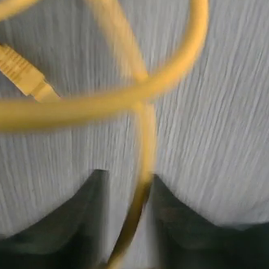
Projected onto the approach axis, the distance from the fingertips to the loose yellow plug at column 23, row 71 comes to 43 mm.
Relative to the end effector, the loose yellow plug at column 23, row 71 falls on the left.
